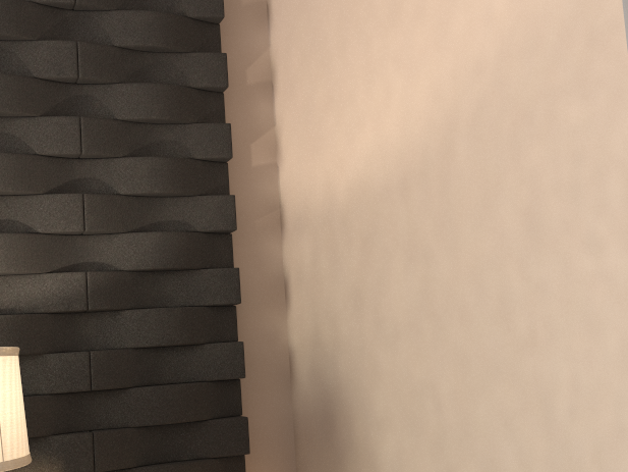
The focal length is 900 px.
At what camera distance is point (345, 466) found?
218 cm

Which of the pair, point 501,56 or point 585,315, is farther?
point 501,56

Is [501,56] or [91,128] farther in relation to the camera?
[91,128]

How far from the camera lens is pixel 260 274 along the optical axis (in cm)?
255

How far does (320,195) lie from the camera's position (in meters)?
2.31

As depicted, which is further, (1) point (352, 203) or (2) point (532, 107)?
(1) point (352, 203)

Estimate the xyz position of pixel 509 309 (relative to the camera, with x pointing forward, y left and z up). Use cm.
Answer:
(151, -33, -13)

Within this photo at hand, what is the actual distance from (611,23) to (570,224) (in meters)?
0.30

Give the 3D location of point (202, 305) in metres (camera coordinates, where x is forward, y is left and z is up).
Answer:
(2.40, 0.30, -0.18)

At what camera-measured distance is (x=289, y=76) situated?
8.22 feet

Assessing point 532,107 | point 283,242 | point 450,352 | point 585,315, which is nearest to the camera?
point 585,315

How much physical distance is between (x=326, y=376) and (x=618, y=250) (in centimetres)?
116

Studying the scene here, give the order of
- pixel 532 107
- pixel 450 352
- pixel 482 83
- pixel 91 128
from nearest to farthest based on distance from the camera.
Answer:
pixel 532 107, pixel 482 83, pixel 450 352, pixel 91 128

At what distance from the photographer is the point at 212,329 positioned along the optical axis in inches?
94.7

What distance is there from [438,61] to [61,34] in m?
1.13

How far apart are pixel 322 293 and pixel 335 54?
60 cm

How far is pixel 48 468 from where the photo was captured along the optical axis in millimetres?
2194

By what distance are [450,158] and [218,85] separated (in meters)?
0.99

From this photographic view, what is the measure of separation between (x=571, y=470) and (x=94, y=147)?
4.89 ft

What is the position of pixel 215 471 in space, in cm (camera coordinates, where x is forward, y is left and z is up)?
(235, 26, -62)

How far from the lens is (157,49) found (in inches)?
96.7

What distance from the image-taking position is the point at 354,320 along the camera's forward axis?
2.12m

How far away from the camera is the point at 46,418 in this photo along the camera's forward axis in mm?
2208
